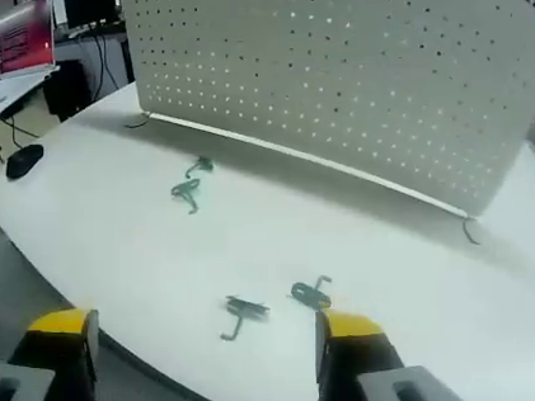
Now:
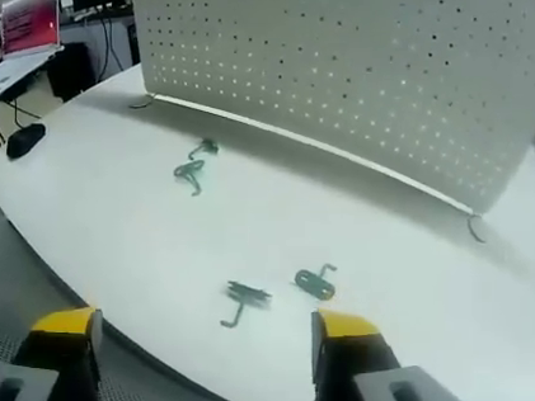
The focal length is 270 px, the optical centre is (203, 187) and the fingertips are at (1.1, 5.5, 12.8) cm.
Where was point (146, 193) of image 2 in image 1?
[143, 212]
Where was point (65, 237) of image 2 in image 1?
[65, 256]
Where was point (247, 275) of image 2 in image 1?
[244, 289]
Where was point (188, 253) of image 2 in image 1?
[186, 269]
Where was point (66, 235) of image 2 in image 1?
[66, 254]
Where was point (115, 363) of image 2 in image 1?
[115, 374]
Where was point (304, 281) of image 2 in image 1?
[300, 293]
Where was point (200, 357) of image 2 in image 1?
[200, 368]
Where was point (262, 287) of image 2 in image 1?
[260, 301]
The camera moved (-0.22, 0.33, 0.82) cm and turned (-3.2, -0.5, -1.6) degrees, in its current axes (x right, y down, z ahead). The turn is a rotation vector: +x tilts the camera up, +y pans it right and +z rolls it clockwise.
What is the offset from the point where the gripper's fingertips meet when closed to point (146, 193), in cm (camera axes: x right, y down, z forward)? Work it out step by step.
In image 1: (143, 212)
Lens distortion: small
Without the rotation = (143, 212) rotated by (3.2, 0.5, 1.6) degrees = (145, 195)
Parallax in y = 195 - 193 = 2 px, too small to triangulate
Estimated depth ≈ 35.1 cm
Right of the camera = (x - centre x) · depth / focal length = (146 - 203) · 35.1 / 270 = -7.4 cm
Down from the camera = (y - centre y) · depth / focal length = (193 - 187) · 35.1 / 270 = 0.8 cm
From the fingertips = (right, down, depth) - fingertips = (-7.4, 0.8, 35.1) - (1.1, 5.5, 12.8) = (-8.5, -4.7, 22.3) cm
Would closing now pinch that exact spot? no
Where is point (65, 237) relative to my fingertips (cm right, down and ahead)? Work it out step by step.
In image 1: (65, 256)
Lens distortion: too large to triangulate
Estimated depth ≈ 30.1 cm
Right of the camera ≈ -17.2 cm
Down from the camera ≈ 6.3 cm
From the fingertips = (right, down, depth) - fingertips = (-17.2, 6.3, 30.1) - (1.1, 5.5, 12.8) = (-18.3, 0.8, 17.3) cm
Would closing now pinch that exact spot? no
